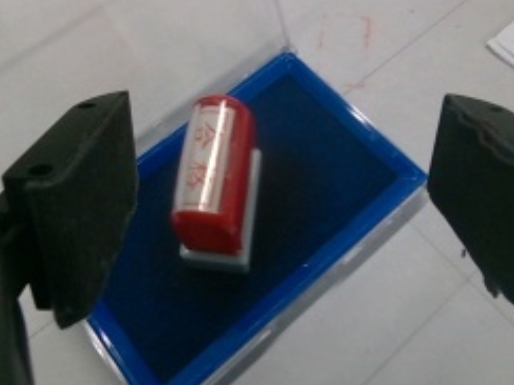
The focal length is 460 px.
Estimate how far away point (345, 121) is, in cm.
19.2
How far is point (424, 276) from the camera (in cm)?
18.1
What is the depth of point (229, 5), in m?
0.229
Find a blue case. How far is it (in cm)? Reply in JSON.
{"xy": [360, 119], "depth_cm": 19.1}
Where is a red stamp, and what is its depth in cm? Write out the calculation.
Pixel: (214, 176)
Opposite edges: (207, 266), (226, 95)
Apparent size = √((226 − 207)² + (266 − 95)²) = 172 px
Actual size ≈ 5.9 cm
Distance = focal length × actual size / apparent size = 460 × 5.9 / 172 = 15.8 cm
